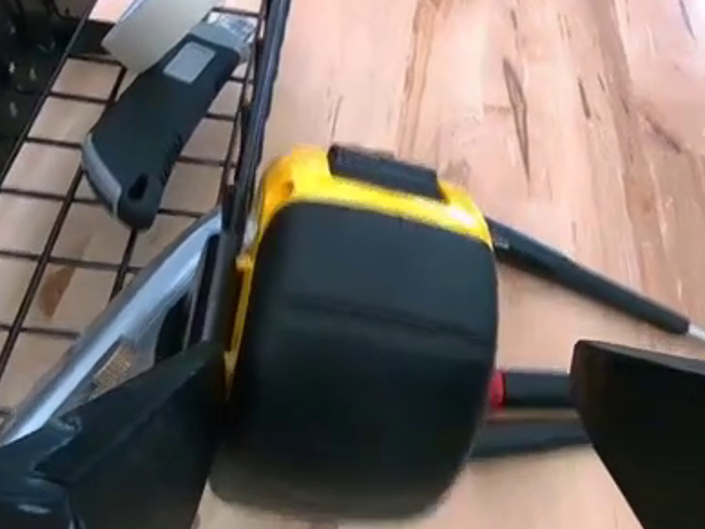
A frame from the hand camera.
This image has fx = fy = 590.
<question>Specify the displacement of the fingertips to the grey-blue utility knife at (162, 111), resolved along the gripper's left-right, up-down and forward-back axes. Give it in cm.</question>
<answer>9 centimetres to the left; 3 centimetres up; 16 centimetres forward</answer>
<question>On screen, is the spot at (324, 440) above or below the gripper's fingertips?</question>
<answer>below</answer>
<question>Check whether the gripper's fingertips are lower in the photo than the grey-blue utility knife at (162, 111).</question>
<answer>yes</answer>
